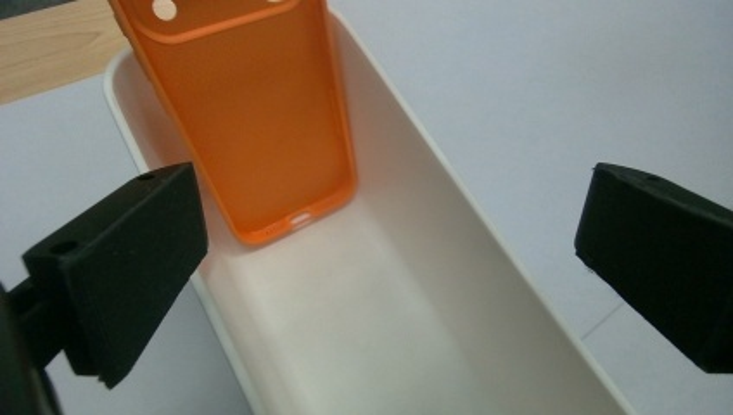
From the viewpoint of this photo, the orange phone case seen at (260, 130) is 17.4 cm away.
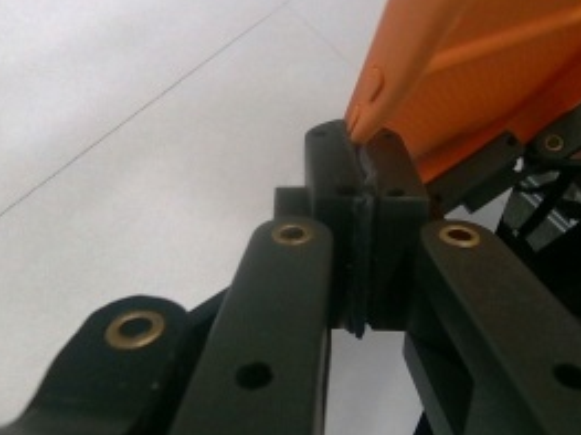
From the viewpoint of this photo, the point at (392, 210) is 8.6 cm away.
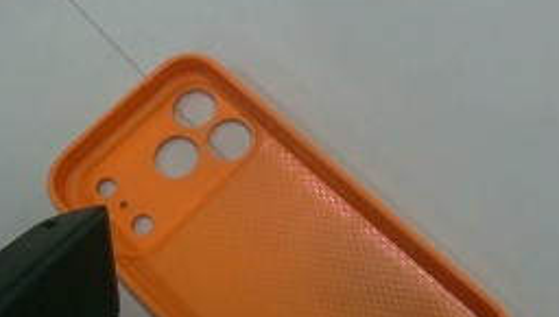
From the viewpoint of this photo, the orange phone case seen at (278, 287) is 15.5 cm away.
